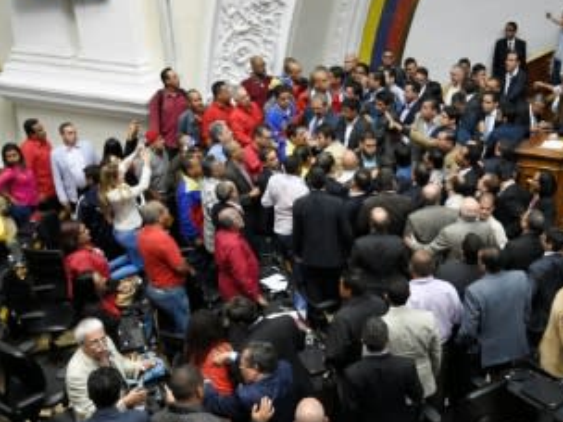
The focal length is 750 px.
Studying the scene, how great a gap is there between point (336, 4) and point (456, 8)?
6.85 ft

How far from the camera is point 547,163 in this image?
21.3 ft

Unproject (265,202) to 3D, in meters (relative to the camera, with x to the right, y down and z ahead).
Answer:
(-0.10, -0.07, 6.44)

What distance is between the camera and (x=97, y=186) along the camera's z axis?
685cm

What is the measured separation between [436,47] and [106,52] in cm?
474

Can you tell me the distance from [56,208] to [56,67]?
3032 mm

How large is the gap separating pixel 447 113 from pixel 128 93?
392 cm

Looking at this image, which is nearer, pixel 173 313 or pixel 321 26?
pixel 173 313

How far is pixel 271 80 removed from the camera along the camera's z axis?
9.02 metres

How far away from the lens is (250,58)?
9594 mm

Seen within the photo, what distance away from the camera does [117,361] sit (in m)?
4.45

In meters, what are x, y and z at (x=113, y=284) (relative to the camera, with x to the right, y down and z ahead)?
(-1.18, 0.54, 5.90)

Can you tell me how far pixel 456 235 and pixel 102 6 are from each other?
19.7 ft

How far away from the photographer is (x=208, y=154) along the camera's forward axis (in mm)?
7084

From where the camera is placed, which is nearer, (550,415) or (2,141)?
(550,415)

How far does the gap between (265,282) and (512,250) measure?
189 centimetres

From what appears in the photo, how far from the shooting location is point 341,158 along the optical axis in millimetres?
6672

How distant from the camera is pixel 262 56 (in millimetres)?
9612

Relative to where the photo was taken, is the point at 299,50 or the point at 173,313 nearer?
the point at 173,313

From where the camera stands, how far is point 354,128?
285 inches

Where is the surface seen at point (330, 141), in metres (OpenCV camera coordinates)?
(0.49, -0.67, 7.26)

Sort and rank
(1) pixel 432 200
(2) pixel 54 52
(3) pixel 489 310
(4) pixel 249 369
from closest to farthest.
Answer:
(4) pixel 249 369 → (3) pixel 489 310 → (1) pixel 432 200 → (2) pixel 54 52

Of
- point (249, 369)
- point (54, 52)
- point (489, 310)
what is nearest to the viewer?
point (249, 369)
